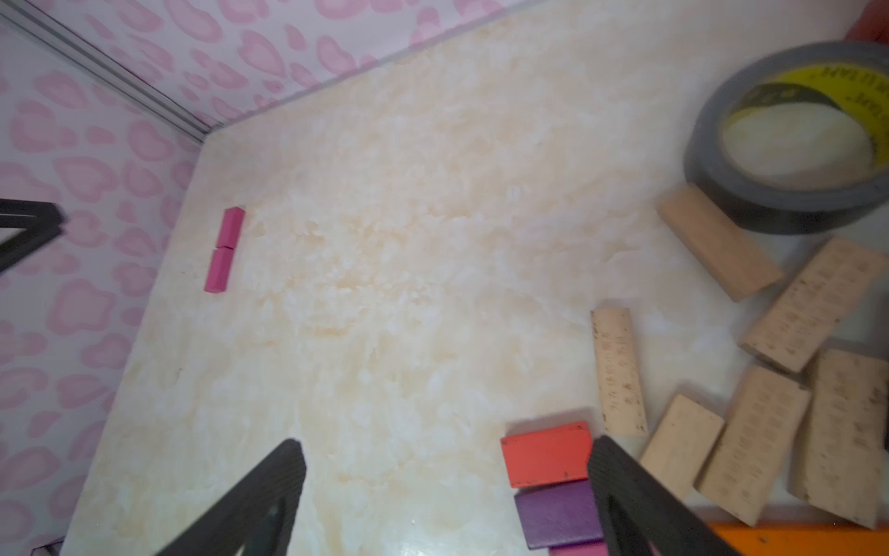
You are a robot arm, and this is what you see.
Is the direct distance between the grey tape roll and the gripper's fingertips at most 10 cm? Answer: No.
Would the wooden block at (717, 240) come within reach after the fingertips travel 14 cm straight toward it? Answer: No.
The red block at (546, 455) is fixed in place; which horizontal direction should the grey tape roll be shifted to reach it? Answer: Left.
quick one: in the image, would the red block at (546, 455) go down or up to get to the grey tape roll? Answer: Up.
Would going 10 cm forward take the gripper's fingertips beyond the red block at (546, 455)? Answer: Yes.
